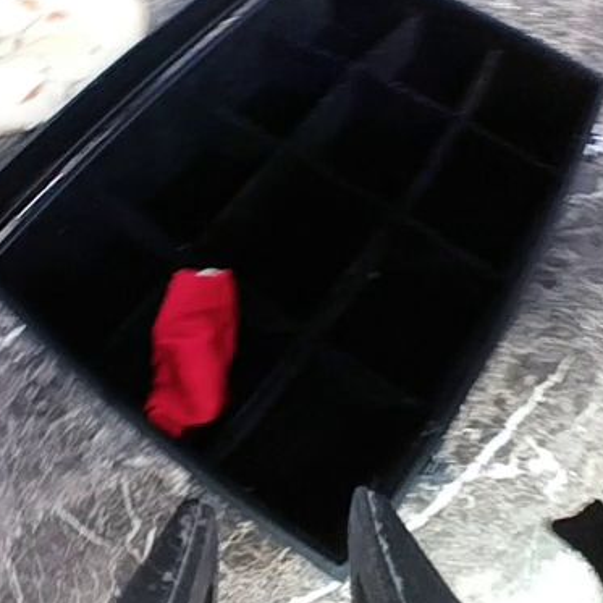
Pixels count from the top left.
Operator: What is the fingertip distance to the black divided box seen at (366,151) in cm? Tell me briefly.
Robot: About 28.3 cm from the black divided box seen at (366,151).
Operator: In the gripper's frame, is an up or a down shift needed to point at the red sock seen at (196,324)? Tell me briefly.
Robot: It's down in the gripper's frame.
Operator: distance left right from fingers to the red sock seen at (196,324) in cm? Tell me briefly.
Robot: About 4.1 cm left, I think.
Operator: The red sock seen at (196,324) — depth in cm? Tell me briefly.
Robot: The red sock seen at (196,324) sits about 27.7 cm away.
